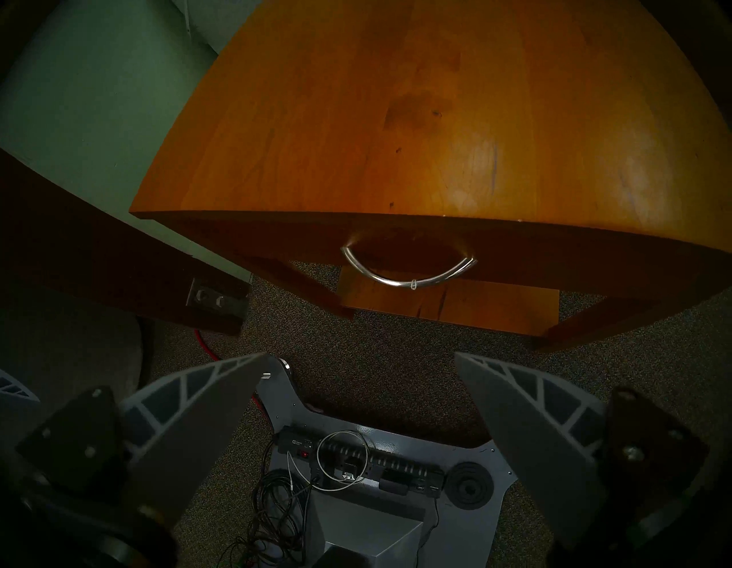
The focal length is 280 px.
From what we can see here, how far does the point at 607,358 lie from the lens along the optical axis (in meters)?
0.577

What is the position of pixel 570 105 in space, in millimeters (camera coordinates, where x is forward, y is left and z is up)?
(151, -135, 113)

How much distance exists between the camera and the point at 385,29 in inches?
9.01

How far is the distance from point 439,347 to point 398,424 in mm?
221

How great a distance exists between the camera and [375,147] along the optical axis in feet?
0.601

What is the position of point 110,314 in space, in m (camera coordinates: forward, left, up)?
(0.846, 0.874, -0.115)

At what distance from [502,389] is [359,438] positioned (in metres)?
0.616

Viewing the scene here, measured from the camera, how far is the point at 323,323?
2.702ft

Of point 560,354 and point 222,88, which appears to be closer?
point 222,88

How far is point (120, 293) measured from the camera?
1.749 ft

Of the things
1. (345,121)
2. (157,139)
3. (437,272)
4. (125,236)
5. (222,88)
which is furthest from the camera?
(157,139)

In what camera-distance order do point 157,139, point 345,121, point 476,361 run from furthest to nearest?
point 157,139, point 345,121, point 476,361

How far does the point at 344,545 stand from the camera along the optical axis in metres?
0.445

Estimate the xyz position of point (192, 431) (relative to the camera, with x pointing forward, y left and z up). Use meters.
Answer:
(0.065, 0.044, -0.039)

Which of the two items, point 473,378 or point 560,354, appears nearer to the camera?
point 473,378

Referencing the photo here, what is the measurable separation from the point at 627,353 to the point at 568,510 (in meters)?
0.797

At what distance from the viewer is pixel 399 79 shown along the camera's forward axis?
0.652 ft

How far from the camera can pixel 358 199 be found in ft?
0.572

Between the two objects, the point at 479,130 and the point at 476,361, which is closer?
the point at 476,361

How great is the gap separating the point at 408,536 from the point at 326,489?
0.181 metres

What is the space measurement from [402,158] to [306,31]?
240 mm

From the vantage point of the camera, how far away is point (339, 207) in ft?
0.580

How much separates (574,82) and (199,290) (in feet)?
2.776
